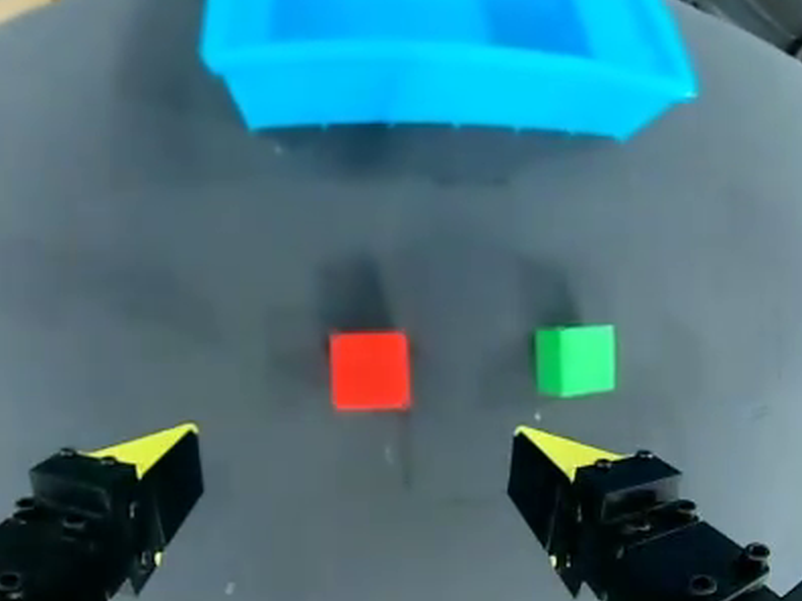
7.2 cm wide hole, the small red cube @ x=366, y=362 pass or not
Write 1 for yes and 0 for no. 1
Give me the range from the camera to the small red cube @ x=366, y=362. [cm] roughly 16.8 cm
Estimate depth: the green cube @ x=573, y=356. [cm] roughly 17.1 cm
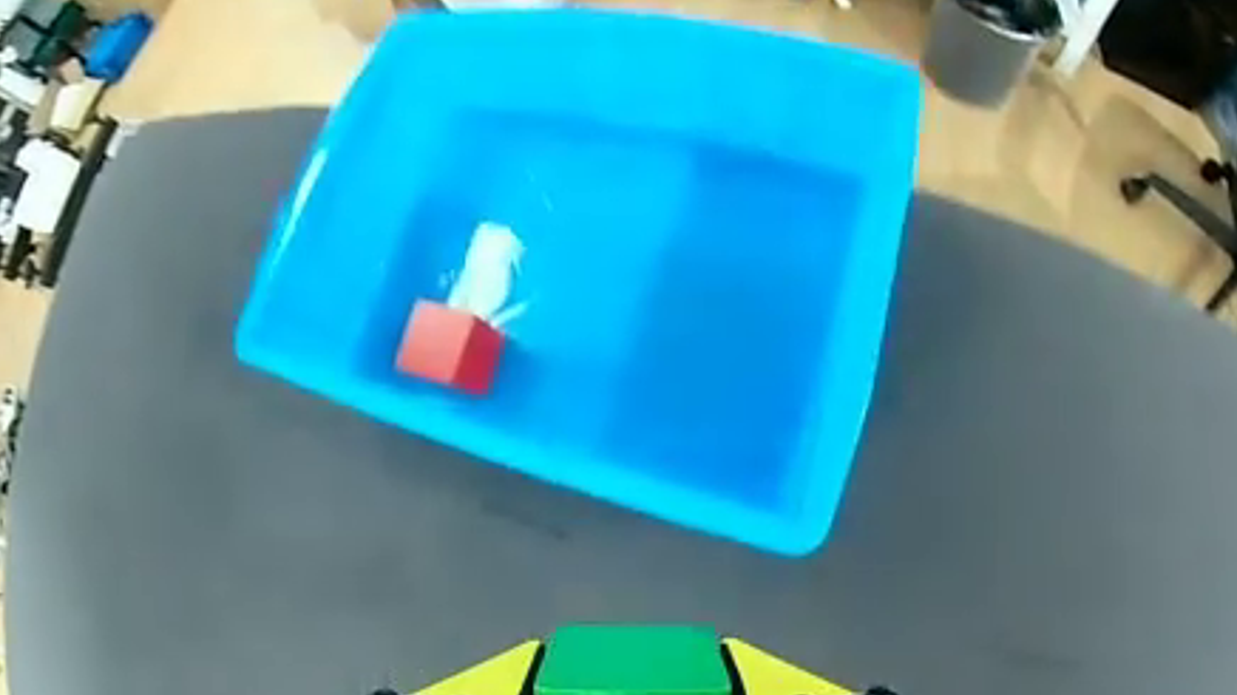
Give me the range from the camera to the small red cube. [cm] roughly 21.9 cm
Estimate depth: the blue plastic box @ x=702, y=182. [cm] roughly 24.2 cm
